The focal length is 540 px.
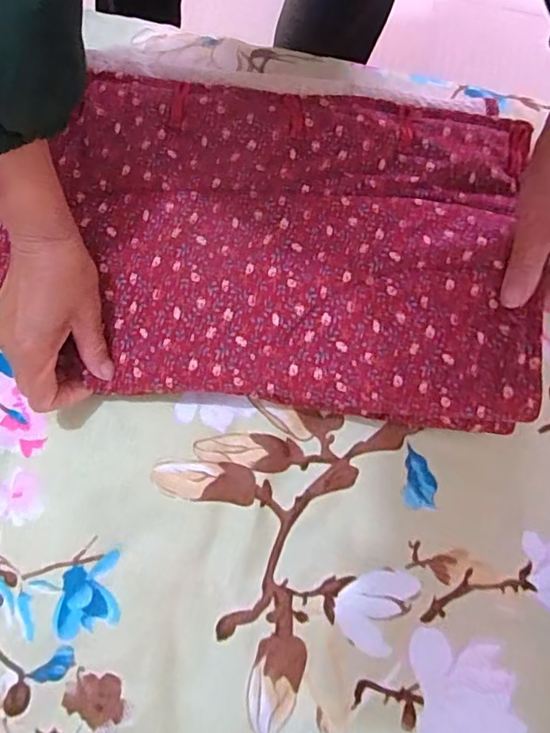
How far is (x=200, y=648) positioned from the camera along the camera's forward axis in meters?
0.414

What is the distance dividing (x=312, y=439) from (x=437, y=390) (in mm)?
97

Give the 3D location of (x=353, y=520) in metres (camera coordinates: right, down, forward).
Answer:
(0.050, 0.096, 0.428)

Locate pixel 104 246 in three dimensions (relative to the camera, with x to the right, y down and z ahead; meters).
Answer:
(-0.124, -0.088, 0.375)

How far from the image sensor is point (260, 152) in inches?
15.27

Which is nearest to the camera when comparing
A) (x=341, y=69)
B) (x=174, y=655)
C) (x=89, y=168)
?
(x=89, y=168)

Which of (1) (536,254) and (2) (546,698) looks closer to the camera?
(1) (536,254)

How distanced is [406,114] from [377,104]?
0.081ft

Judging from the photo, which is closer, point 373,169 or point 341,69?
point 373,169

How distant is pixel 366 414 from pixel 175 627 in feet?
0.622

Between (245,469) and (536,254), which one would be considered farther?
(245,469)

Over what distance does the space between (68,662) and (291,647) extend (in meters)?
0.146

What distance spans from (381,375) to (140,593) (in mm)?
217

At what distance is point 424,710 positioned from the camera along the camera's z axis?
16.96 inches

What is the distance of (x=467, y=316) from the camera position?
1.296ft

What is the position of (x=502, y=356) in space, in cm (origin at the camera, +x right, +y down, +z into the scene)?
(14.8, -1.4, 39.4)

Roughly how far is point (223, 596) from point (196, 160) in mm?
302

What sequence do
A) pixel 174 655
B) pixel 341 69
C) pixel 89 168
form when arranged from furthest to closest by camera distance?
pixel 341 69
pixel 174 655
pixel 89 168

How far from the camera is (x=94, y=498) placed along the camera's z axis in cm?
40.6

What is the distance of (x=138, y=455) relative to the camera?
40.9cm

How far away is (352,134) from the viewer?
1.299ft

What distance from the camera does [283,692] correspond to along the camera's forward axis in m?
0.421

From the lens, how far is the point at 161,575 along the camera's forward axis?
41.1cm
